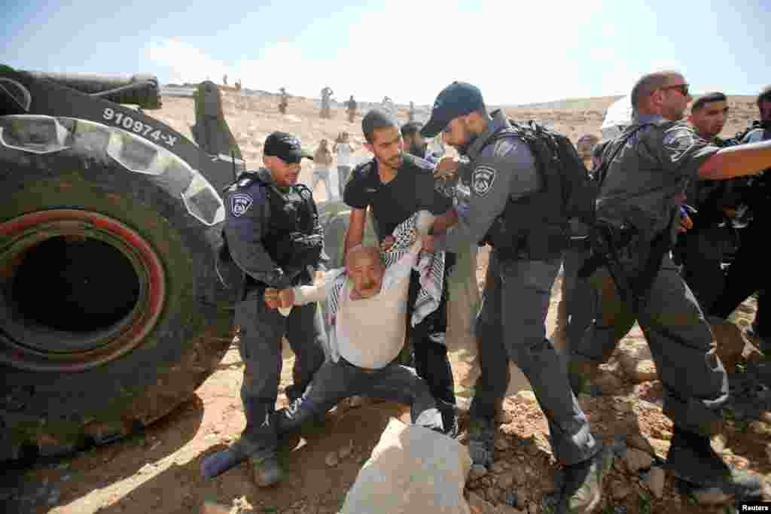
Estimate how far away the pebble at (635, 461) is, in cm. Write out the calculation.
Endpoints: (623, 459), (654, 459)
Physical size: about 17.2 cm
Size in pixels = 654 - 623 = 31 px
Focal length: about 370 px
Distance = focal length * physical size / size in pixels = 370 * 17.2 / 31 = 205.3 cm
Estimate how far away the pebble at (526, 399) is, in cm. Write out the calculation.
Endpoints: (511, 396), (538, 403)
Physical size: about 19.1 cm
Size in pixels = sqrt((538 - 511)^2 + (403 - 396)^2) = 28 px
Distance = focal length * physical size / size in pixels = 370 * 19.1 / 28 = 252.4 cm
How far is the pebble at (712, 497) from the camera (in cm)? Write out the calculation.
Endpoints: (691, 495), (734, 495)
Physical size: about 20.9 cm
Size in pixels = 734 - 691 = 43 px
Distance = focal length * physical size / size in pixels = 370 * 20.9 / 43 = 179.8 cm
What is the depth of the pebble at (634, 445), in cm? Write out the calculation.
Endpoints: (615, 444), (655, 450)
Physical size: about 24.0 cm
Size in pixels = sqrt((655 - 615)^2 + (450 - 444)^2) = 40 px
Distance = focal length * physical size / size in pixels = 370 * 24.0 / 40 = 222.0 cm
